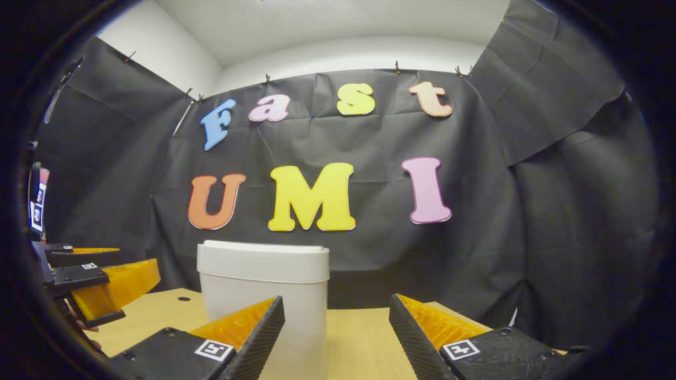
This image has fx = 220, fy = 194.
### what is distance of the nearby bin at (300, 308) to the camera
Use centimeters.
approximately 23.6 centimeters

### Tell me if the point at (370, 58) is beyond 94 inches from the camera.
nope

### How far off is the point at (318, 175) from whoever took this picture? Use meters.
approximately 0.862 meters

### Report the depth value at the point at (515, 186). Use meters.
approximately 0.668 meters

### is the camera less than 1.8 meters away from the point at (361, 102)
yep

